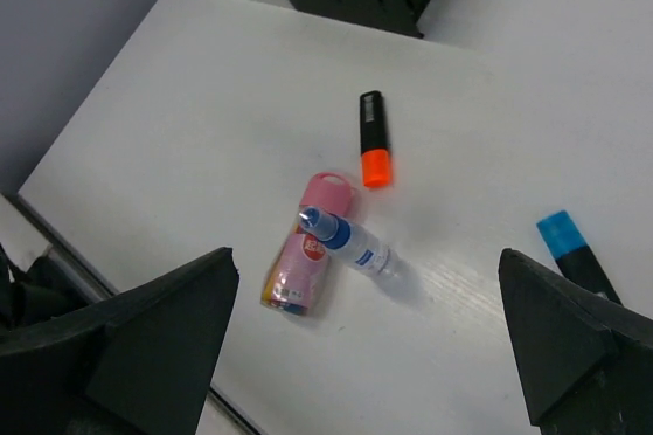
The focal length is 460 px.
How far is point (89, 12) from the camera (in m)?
0.669
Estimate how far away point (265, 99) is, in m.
0.535
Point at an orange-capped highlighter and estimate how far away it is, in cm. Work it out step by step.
Location: (374, 139)
Edge pixels: (360, 141), (388, 138)
Apparent size = sqrt((388 - 360)^2 + (141 - 138)^2) = 28 px
Physical size ≈ 2.7 cm
Distance from the camera = focal length * physical size / apparent size = 460 * 2.7 / 28 = 44.4 cm
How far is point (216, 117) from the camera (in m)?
0.554
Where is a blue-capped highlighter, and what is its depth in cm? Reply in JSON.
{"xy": [572, 253], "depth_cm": 33.8}
